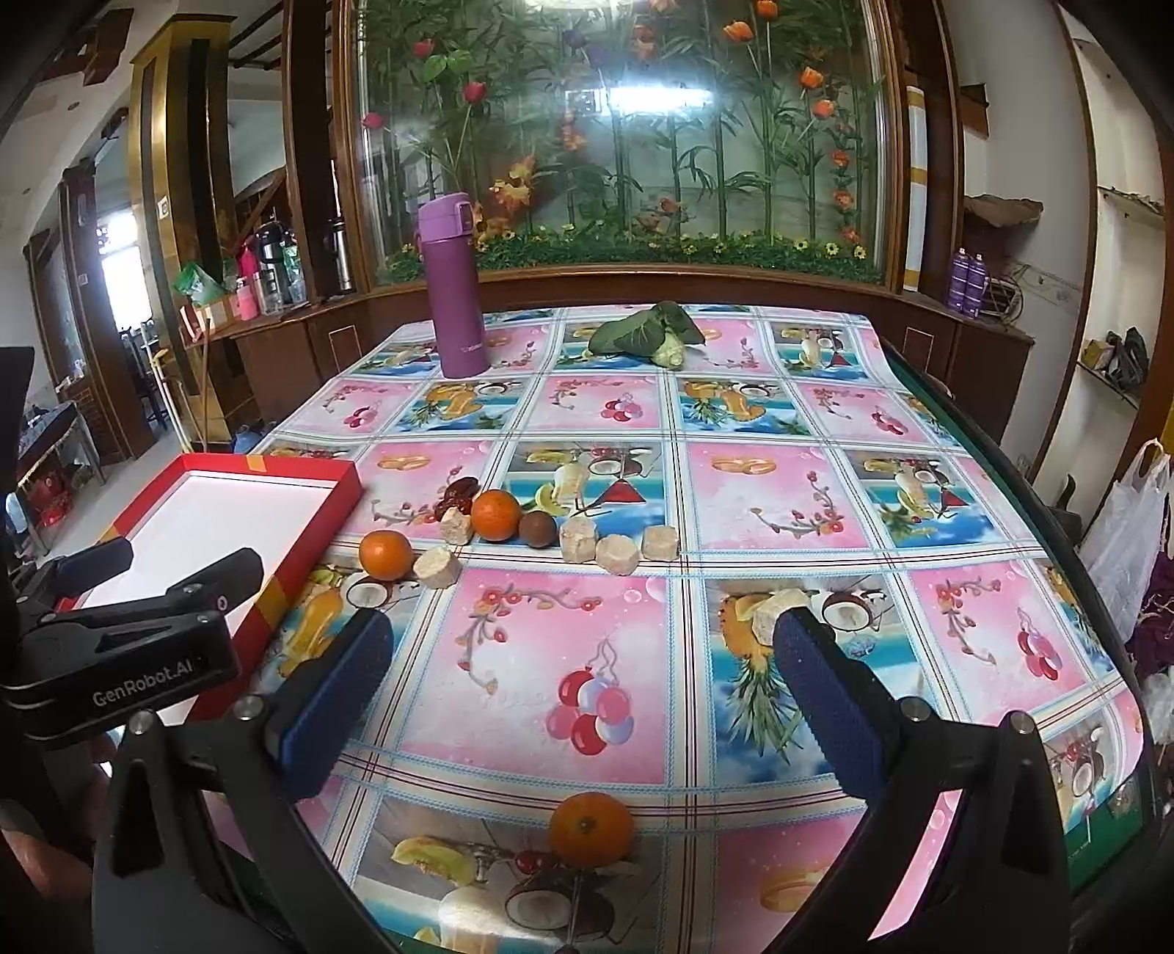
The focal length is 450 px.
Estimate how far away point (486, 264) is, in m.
1.323
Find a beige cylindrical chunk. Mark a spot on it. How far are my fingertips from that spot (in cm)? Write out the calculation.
Where the fingertips would meet: pixel (585, 608), depth ~ 12.9 cm
Beige cylindrical chunk: pixel (577, 538), depth ~ 26.9 cm
Forward = object depth - fingertip depth = 26.9 - 12.9 = 14.0 cm
Right of the fingertips ~ -0.4 cm
Down from the fingertips ~ -0.4 cm
Distance = sqrt(forward**2 + right**2 + down**2) = sqrt(14.0**2 + (-0.4)**2 + (-0.4)**2) = 14.0 cm
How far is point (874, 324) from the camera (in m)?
1.175
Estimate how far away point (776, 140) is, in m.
1.008
